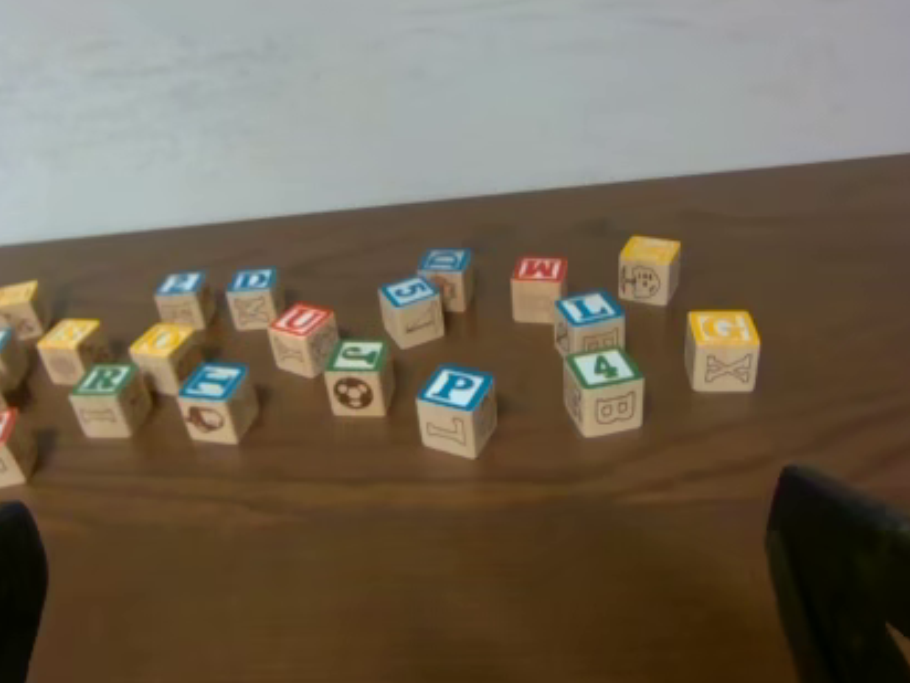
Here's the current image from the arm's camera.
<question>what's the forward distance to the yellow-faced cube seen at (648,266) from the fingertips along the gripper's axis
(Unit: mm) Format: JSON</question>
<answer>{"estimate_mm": 328}</answer>
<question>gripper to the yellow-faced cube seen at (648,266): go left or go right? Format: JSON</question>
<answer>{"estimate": "right"}</answer>
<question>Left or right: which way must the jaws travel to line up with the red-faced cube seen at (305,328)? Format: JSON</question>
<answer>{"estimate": "left"}</answer>
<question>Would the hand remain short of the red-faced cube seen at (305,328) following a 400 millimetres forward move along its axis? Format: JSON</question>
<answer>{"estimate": false}</answer>
